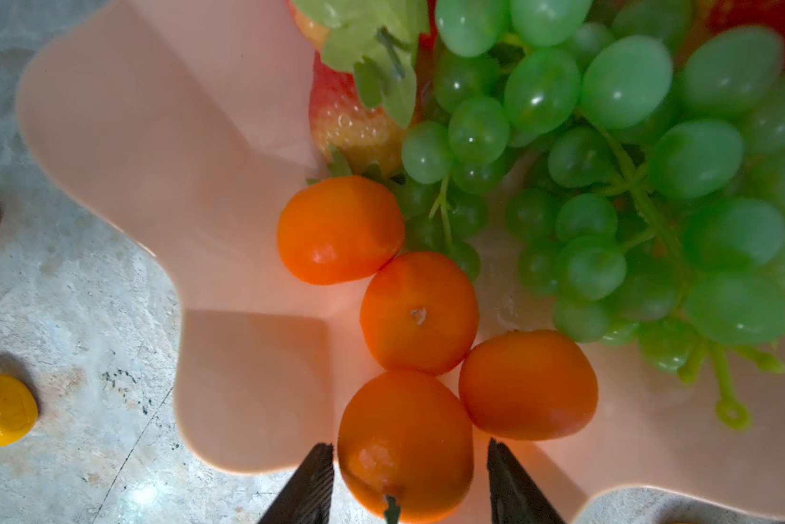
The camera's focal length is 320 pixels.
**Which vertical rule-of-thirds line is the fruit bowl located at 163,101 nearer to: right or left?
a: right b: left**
b

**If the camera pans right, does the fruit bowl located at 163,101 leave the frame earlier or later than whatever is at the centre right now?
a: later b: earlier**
b

